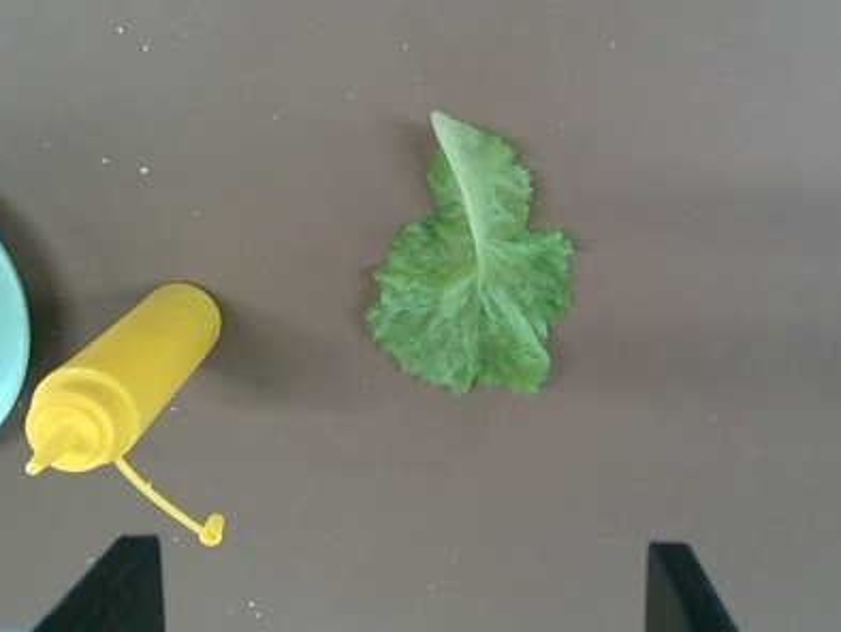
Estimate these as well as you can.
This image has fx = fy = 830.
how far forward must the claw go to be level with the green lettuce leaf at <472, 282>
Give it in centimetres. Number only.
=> 30.6
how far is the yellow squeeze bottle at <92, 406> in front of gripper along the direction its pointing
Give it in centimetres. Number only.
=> 18.4
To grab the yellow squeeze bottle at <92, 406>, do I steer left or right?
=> left
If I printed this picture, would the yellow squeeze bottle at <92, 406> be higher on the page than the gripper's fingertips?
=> yes
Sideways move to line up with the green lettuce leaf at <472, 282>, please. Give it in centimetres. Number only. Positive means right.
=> 1.7
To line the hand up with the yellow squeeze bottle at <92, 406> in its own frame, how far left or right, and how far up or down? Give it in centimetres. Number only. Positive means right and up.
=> [-14.6, -2.4]
